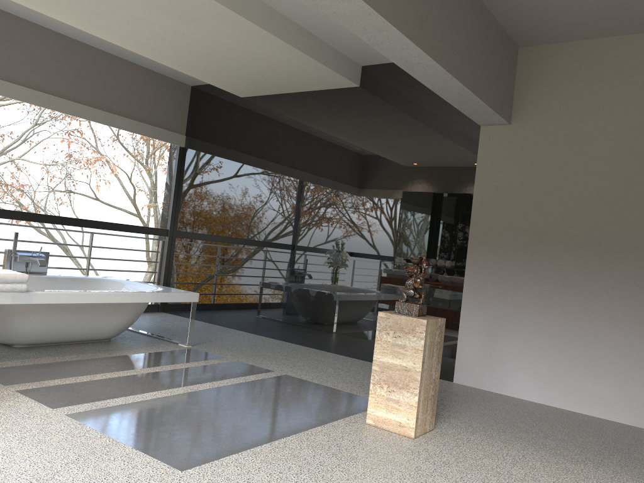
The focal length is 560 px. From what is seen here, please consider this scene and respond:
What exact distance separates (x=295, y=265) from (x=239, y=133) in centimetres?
185

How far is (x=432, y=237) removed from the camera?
5.21m

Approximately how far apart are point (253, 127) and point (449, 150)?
2.53 metres

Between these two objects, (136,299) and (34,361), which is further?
(136,299)

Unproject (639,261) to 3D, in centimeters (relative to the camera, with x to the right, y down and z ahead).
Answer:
(240, 20, 422)

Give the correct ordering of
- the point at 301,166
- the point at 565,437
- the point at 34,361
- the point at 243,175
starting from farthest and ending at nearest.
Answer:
the point at 243,175, the point at 301,166, the point at 34,361, the point at 565,437

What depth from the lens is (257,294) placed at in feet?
20.9

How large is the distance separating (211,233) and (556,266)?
4043 mm

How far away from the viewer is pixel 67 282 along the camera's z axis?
5.38 meters

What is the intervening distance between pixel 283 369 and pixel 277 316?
4.95 ft

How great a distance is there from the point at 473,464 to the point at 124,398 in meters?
2.06

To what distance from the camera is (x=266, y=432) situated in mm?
3075

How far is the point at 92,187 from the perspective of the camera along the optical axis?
315 inches

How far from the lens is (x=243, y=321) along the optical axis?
21.2 feet

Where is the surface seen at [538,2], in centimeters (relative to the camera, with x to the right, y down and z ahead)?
(157, -170, 405)

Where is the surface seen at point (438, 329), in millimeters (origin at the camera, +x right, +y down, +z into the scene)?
(710, 575, 3411)

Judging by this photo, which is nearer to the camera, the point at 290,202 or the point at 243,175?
the point at 290,202

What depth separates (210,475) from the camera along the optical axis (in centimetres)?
244

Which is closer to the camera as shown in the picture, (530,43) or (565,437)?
(565,437)

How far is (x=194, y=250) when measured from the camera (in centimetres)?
705

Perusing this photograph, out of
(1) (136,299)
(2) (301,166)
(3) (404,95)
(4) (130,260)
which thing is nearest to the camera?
(1) (136,299)

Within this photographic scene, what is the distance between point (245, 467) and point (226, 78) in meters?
4.56

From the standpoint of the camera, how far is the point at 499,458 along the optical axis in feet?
10.1
